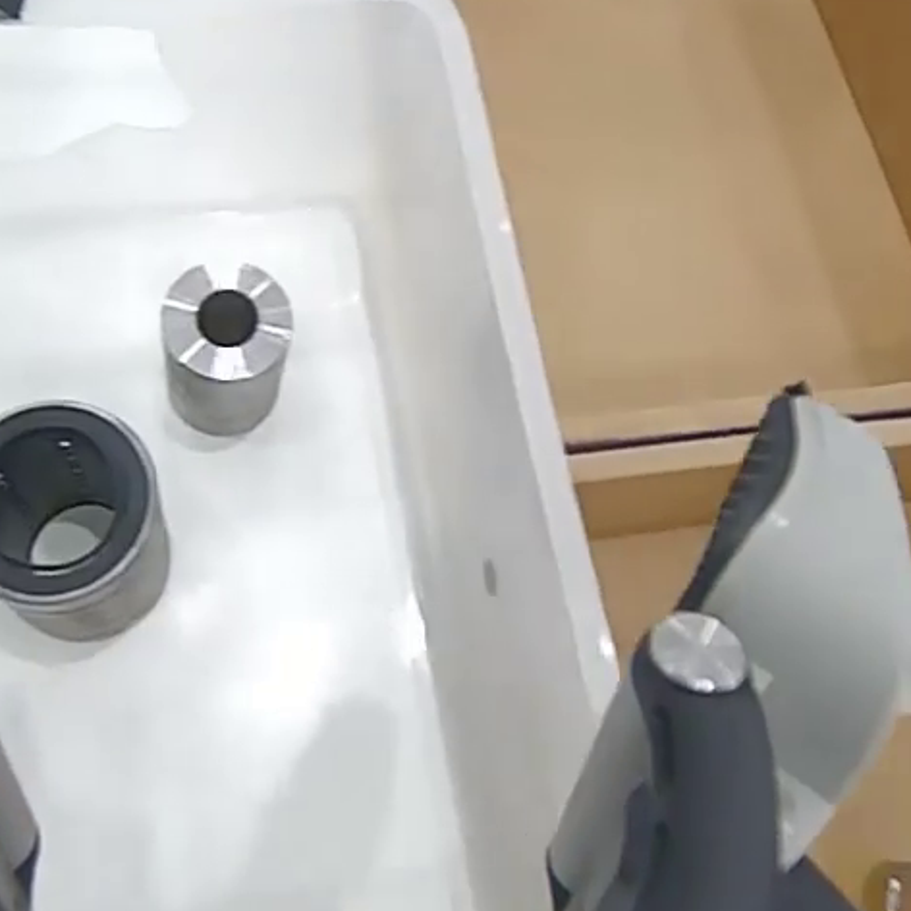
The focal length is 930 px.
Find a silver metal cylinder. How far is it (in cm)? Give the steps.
Pixel: (222, 327)
Edge pixels: (163, 349), (288, 349)
Apparent size = 288 - 163 = 125 px
Physical size ≈ 3.5 cm
Distance from the camera = focal length · physical size / apparent size = 930 · 3.5 / 125 = 26.0 cm
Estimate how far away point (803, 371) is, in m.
0.335
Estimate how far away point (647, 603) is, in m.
0.300
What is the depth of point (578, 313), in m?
0.332
